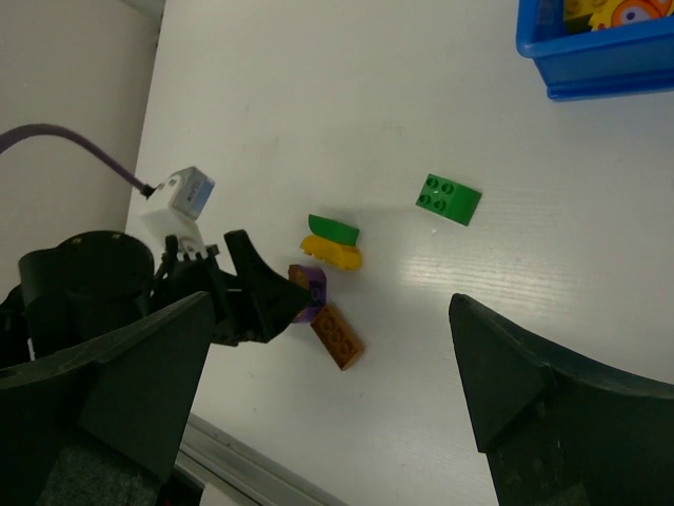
Which side of the brown lego seen at column 338, row 337, left or right from the camera's view, can a gripper come in from sideways with no risk of bumping the green square brick seen at column 443, row 197? left
After an up-down flip of the picture, where would the green square brick seen at column 443, row 197 sit relative to the brown lego seen at column 338, row 337: right or left? right
Discarding the one that sits lower in the picture, which of the brown lego seen at column 338, row 337 or the green square brick seen at column 443, row 197 is kept? the green square brick
